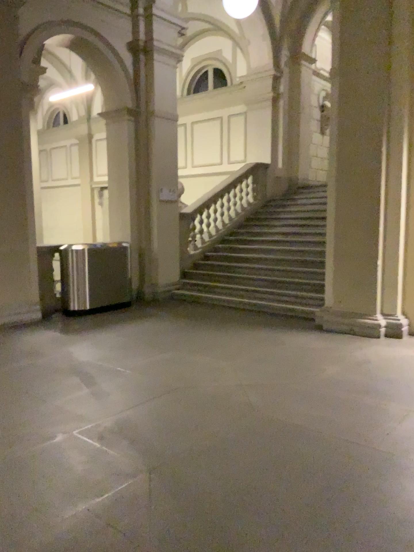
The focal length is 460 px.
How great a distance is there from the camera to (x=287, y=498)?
2256mm

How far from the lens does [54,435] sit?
2.92 meters

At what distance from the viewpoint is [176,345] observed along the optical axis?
493 centimetres

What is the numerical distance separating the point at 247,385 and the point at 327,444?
42.0 inches

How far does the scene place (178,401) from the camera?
137 inches

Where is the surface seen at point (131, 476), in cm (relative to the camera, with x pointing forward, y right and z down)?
(245, -40, 110)

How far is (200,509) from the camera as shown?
7.15ft

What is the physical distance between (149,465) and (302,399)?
1413 millimetres

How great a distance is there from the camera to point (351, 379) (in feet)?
12.8

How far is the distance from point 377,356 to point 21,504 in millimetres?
3462

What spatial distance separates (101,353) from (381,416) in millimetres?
2706

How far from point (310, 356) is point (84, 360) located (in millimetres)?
2217

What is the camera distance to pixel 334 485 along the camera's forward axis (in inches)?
93.2

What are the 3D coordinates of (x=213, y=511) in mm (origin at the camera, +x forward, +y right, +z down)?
(2160, 35, 1132)

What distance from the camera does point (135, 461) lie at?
2.61m

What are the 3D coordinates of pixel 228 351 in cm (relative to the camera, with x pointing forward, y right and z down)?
(471, 23, 83)

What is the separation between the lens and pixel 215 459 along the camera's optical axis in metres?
2.62
